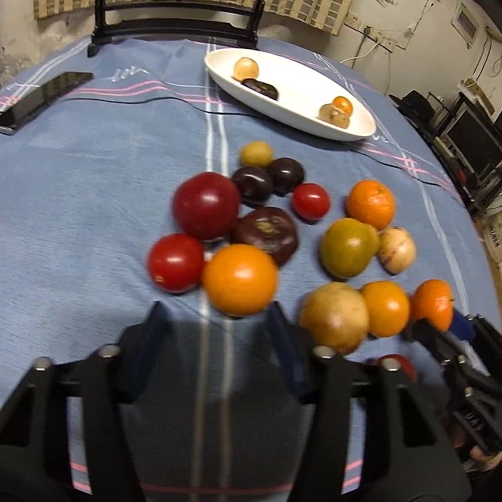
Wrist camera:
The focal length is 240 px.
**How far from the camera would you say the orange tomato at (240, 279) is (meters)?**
0.106 meters or so.

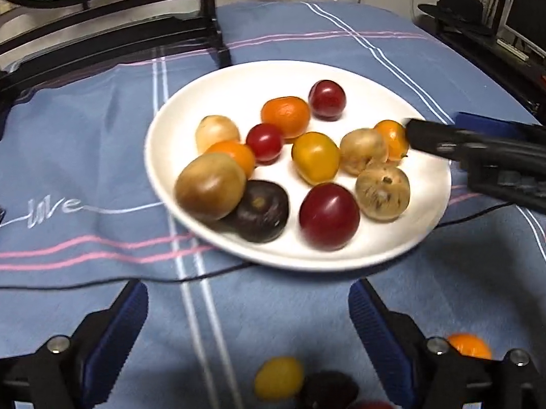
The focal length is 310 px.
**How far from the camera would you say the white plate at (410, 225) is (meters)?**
0.202 meters or so.

